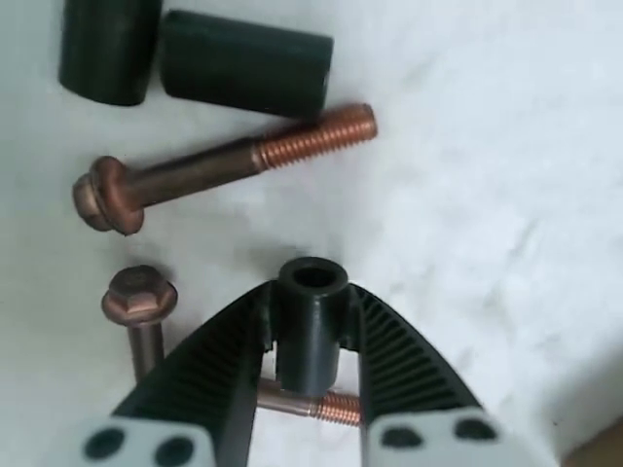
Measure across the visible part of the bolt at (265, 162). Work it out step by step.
True span ≈ 7.8 cm
Endpoints: (75, 204), (368, 140)
Span in the image = √((368 - 75)² + (204 - 140)²) = 300 px
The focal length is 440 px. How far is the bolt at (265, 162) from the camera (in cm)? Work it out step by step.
Depth = focal length · true span / span in the image = 440 · 7.8 / 300 = 11.4 cm
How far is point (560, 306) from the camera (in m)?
0.13
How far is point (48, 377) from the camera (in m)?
0.15
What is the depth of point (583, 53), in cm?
10.0
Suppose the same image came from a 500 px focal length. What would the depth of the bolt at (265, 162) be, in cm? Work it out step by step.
Depth = focal length · true span / span in the image = 500 · 7.8 / 300 = 13.0 cm
